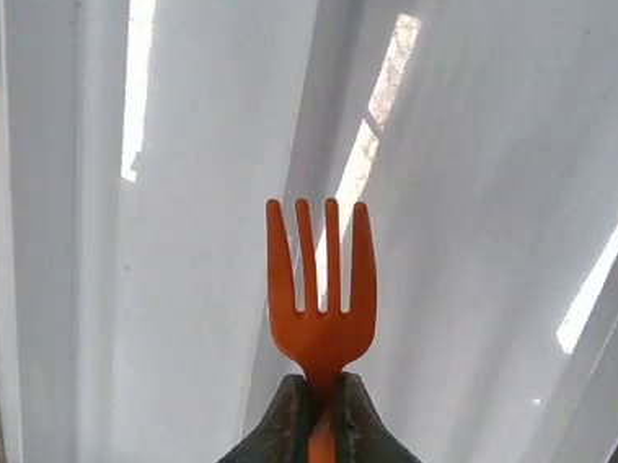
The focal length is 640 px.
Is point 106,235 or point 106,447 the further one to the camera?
point 106,447

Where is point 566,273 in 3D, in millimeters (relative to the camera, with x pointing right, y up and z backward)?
(76, -12, -185)

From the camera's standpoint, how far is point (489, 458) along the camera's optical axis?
8.38 inches

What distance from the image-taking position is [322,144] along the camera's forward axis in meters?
0.192

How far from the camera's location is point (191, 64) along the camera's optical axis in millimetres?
195

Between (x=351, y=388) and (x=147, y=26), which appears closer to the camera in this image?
(x=351, y=388)

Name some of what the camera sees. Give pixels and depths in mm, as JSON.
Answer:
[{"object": "orange fork", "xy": [323, 335], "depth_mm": 133}, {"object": "white tray", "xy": [522, 132], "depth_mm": 176}]

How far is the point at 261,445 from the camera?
0.314 feet

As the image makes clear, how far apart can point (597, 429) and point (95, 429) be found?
0.192m

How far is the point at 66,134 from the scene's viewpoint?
21.4 cm

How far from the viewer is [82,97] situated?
0.683 ft

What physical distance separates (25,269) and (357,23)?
13.3 cm

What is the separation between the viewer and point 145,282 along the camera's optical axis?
226 mm

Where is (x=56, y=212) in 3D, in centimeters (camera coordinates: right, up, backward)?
(-8.6, 0.6, -22.3)

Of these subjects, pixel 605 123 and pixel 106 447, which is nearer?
pixel 605 123

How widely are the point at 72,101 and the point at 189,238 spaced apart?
5.5cm

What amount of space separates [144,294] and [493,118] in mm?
131

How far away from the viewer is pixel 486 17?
169mm
